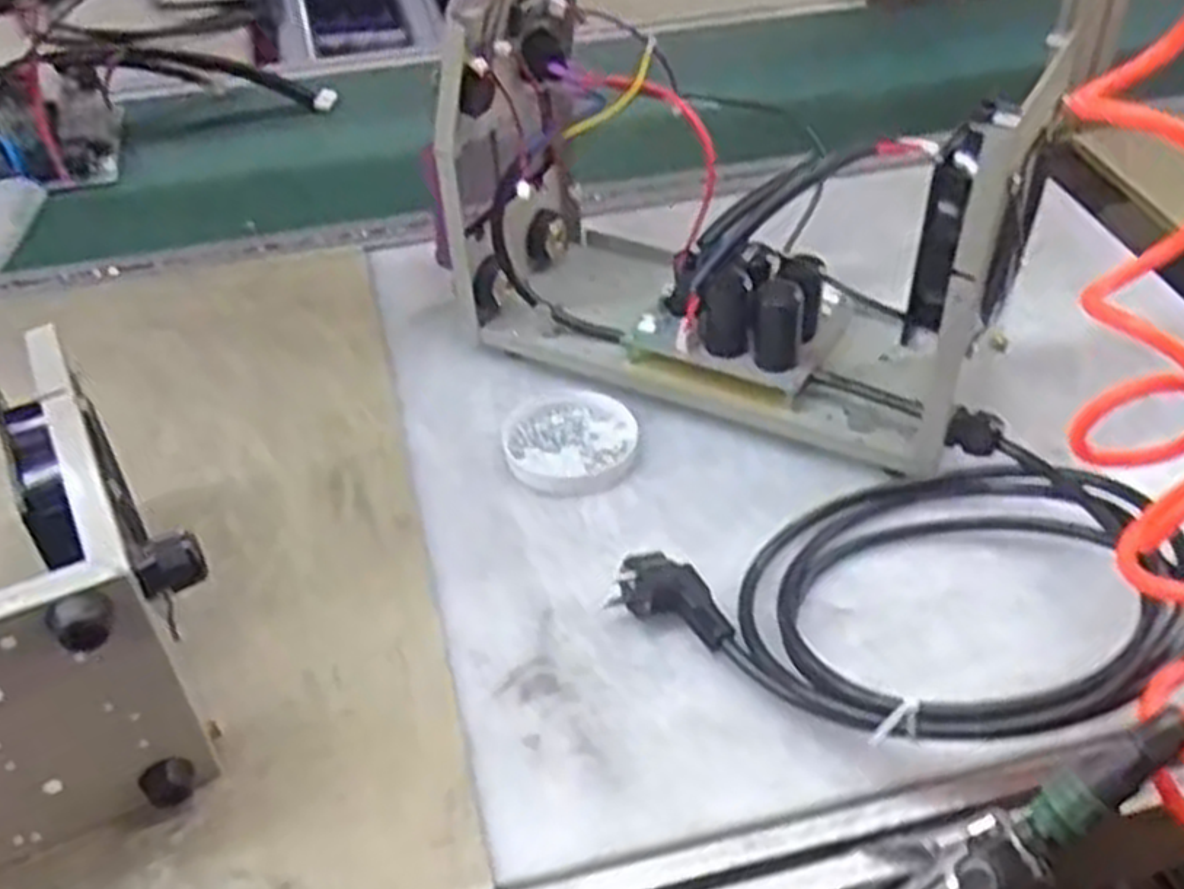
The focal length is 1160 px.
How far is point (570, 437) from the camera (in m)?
0.767
